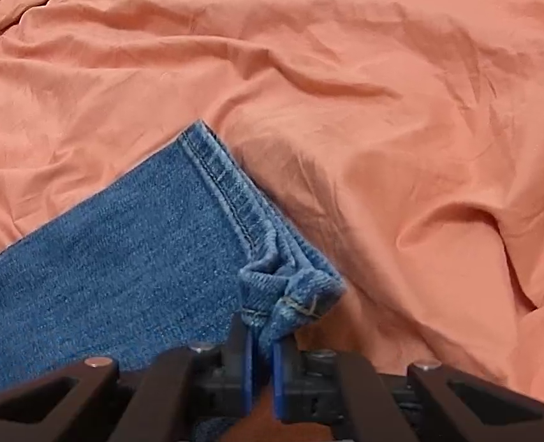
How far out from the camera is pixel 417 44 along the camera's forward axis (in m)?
0.250

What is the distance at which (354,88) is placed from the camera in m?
0.249

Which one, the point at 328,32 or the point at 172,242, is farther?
the point at 328,32

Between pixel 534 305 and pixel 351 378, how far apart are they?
130 mm

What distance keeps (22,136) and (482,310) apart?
395 millimetres

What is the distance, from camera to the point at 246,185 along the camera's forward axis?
207 mm

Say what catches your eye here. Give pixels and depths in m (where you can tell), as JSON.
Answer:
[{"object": "pant leg", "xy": [80, 270], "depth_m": 0.219}, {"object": "orange duvet", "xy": [399, 72], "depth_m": 0.246}, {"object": "pants", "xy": [291, 295]}]

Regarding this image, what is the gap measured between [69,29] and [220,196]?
0.419 m

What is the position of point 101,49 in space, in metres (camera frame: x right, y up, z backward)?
(-0.160, 0.160, -0.404)

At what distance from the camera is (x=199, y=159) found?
241mm

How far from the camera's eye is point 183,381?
3.27 inches

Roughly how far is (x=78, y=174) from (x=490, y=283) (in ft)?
0.869

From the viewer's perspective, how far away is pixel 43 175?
0.310 metres

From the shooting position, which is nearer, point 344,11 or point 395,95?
point 395,95

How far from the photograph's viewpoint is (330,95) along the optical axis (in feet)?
0.858

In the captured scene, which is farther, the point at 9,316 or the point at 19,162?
the point at 19,162

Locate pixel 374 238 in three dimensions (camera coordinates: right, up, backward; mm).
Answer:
(38, -6, -174)

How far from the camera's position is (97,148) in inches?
12.40
